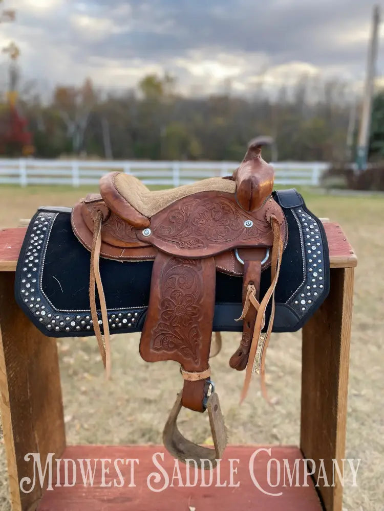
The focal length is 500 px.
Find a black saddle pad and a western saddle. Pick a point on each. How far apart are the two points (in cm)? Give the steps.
Black saddle pad: at (130, 279), depth ≈ 98.3 cm
Western saddle: at (189, 273), depth ≈ 96.2 cm
Gap in the image plane ≈ 11.7 cm
Depth gap = 98.3 - 96.2 = 2.1 cm
Distance = √(gap in the image plane² + depth gap²) = √(11.7² + 2.1²) = 11.9 cm
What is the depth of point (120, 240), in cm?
98.5
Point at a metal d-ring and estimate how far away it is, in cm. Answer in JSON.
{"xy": [242, 261], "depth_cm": 96.6}
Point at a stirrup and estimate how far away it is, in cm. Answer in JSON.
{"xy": [188, 446], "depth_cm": 107.5}
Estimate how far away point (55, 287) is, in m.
0.97
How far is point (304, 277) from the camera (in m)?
0.98
